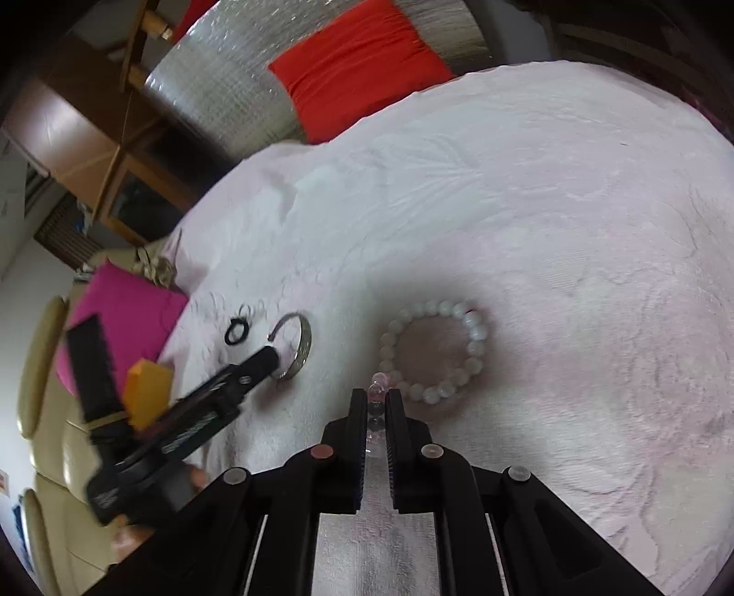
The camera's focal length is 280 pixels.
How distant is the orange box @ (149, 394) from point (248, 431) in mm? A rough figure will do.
Roughly 267 mm.
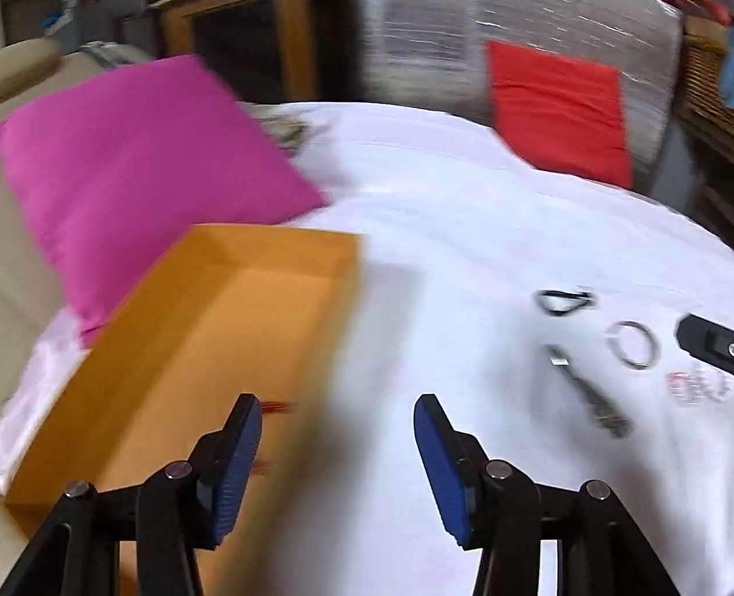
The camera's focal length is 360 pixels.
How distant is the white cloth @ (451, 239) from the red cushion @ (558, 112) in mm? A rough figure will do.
Roughly 619 mm.
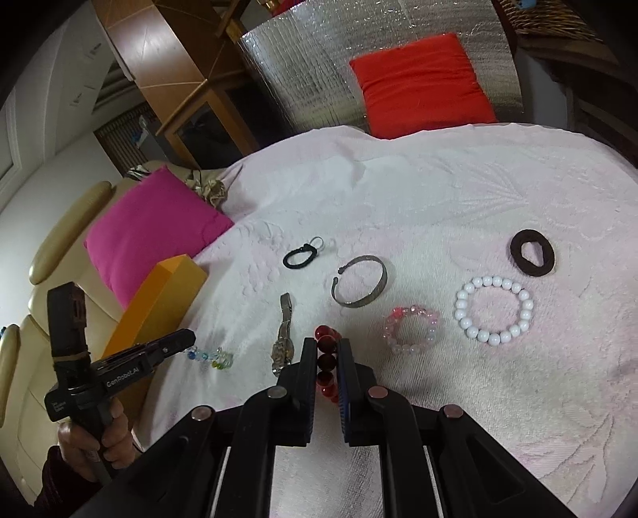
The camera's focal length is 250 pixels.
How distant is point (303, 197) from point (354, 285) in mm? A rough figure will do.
Roughly 297 mm.
